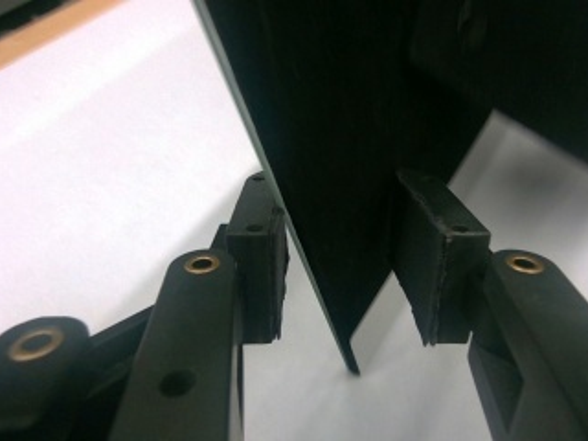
[request] I'm checking: the spot @ (339, 138) further than 200 millimetres from the camera?
[reply] Nope.
[request] How much distance lies between pixel (291, 316) and pixel (482, 21), point to point? No need to be exact.
[reply] 114 millimetres.
[request] Say the depth of pixel (2, 405). No need to be exact.
[reply] 49 millimetres.
[request] Please estimate how far pixel (418, 144) lies from the spot @ (339, 138). No need to be exact.
[reply] 34 millimetres.
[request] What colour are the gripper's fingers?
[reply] The gripper's fingers are black.
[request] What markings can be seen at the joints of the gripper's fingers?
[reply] There are round, brass-coloured rings at the joints.
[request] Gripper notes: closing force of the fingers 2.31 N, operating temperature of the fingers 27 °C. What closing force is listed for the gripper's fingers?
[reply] 2.31 N
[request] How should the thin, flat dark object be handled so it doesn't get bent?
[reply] Grip it gently by its flat faces.
